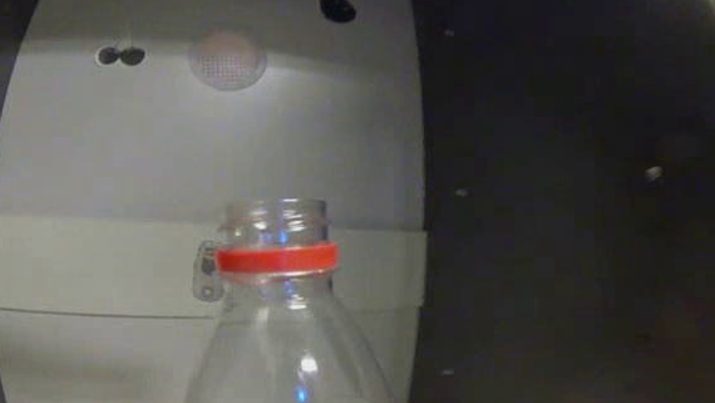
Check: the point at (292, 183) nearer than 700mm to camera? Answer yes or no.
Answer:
yes
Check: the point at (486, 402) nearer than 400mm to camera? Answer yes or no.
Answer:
yes
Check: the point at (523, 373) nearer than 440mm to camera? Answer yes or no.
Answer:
yes
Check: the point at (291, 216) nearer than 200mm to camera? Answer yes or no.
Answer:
yes
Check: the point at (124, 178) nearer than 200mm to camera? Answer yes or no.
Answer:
no
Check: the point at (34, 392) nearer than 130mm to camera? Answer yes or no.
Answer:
no
